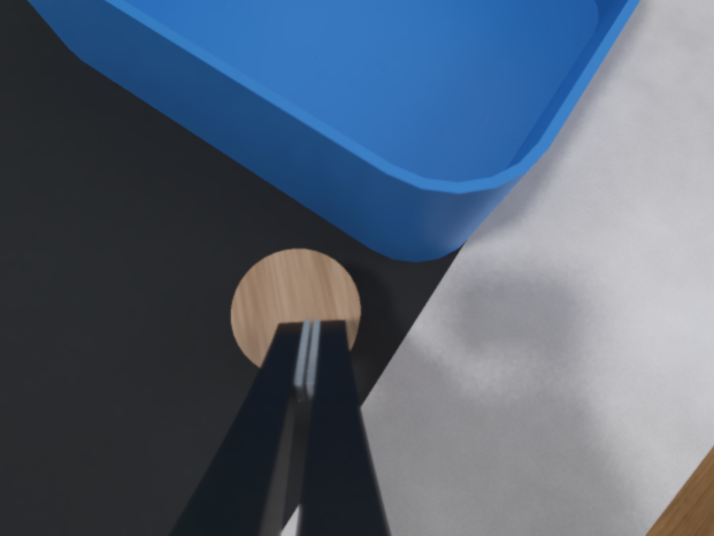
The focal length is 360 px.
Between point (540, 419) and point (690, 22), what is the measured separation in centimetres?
22.3

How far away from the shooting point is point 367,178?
0.104 metres

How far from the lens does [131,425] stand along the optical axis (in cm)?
13.2

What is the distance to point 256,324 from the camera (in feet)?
0.352

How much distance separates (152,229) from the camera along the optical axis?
153 millimetres

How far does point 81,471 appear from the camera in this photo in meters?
0.127

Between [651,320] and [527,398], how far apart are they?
0.063 metres

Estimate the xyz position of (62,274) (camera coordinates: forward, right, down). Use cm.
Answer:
(14.7, -11.9, 0.2)

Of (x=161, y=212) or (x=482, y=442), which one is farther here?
(x=161, y=212)

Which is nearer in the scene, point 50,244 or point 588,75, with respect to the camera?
point 588,75

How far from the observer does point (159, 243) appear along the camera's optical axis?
15.1 cm

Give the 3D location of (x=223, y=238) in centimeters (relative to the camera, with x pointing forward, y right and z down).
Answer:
(15.3, -5.6, -1.2)

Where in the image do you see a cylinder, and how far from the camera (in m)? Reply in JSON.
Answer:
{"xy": [291, 298], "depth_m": 0.110}

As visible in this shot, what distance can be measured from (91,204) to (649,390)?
239 mm

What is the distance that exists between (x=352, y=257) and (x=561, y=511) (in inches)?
4.71

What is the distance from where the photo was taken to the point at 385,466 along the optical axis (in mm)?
131

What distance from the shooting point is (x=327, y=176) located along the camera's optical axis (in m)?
0.119
